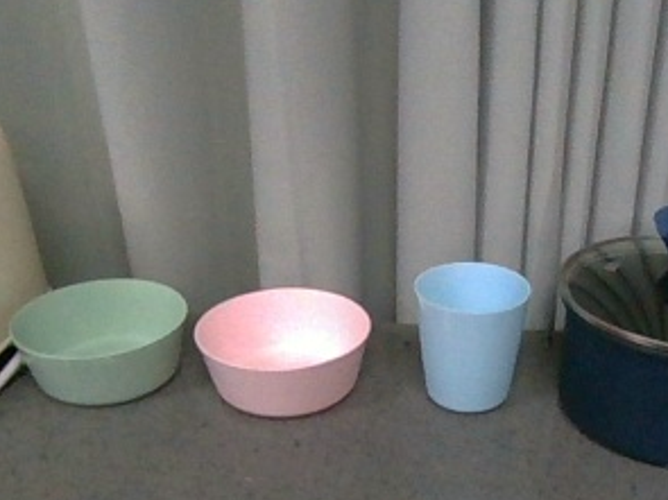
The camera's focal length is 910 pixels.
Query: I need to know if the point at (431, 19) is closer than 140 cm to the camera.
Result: yep
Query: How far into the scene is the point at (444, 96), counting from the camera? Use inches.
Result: 24 in
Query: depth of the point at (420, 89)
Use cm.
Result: 62 cm
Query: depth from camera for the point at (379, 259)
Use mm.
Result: 713 mm
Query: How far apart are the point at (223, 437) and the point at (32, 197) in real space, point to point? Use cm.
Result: 28 cm
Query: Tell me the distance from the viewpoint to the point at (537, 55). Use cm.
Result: 60 cm
